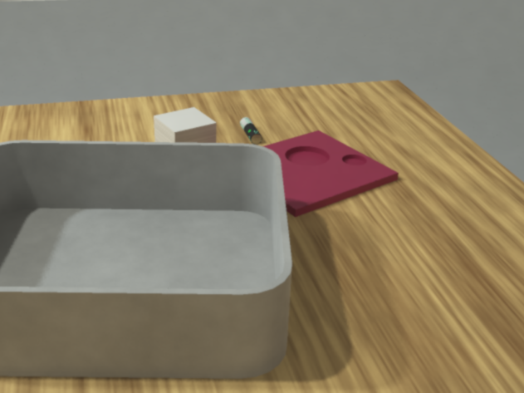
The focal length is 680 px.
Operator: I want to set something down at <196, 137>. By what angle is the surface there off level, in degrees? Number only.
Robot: 90
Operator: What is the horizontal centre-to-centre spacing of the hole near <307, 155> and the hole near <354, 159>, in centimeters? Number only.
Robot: 5.2
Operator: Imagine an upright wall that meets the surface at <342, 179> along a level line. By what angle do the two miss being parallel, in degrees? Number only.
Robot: 90
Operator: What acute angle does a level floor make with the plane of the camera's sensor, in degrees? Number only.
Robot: 60
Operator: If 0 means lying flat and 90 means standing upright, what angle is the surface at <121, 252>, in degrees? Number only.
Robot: 0
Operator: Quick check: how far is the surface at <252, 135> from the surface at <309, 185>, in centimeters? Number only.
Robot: 13.0
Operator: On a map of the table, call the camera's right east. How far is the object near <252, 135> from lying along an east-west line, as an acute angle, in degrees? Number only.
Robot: 74
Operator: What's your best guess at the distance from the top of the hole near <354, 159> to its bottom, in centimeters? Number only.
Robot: 0.5
